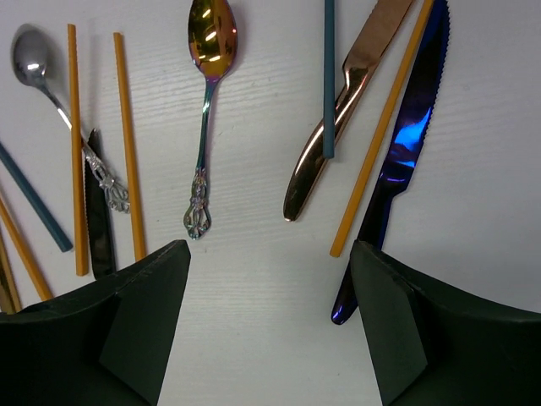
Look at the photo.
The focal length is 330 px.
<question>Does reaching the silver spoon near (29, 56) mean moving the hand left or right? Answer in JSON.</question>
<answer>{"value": "left"}</answer>
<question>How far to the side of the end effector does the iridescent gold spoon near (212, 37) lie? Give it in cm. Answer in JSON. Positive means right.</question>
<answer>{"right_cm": -3.4}</answer>
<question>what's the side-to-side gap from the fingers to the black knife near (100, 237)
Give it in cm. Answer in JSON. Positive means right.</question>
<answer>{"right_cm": -13.1}</answer>
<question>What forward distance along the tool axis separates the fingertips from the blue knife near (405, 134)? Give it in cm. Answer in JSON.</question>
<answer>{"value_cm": 8.1}</answer>
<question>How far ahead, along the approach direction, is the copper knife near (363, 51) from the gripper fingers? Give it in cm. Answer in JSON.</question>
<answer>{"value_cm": 11.7}</answer>
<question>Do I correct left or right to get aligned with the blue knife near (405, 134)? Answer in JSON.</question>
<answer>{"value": "right"}</answer>
